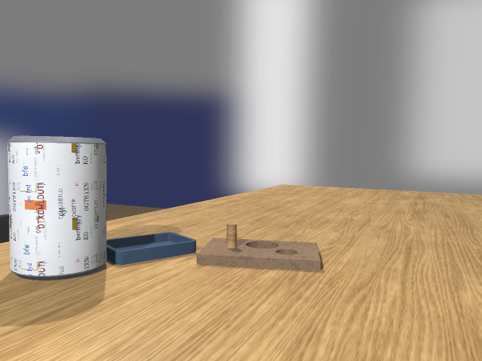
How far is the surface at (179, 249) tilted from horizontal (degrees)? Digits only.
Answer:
90
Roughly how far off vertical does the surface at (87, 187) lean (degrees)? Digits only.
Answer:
0
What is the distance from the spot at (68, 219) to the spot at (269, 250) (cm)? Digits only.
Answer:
17.6
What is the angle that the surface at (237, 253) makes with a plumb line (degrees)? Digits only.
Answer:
88
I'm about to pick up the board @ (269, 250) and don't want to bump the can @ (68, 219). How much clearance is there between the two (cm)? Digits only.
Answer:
7.7
